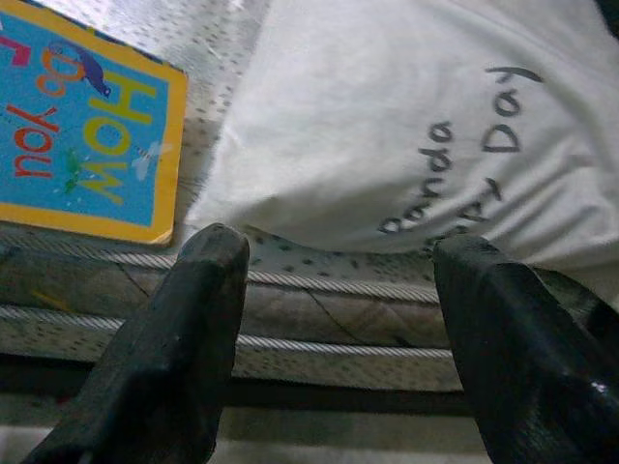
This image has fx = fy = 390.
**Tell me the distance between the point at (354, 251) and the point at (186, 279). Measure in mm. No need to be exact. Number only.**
262

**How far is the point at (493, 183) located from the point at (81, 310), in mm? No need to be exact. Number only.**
316

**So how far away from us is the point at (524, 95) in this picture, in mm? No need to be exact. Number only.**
245

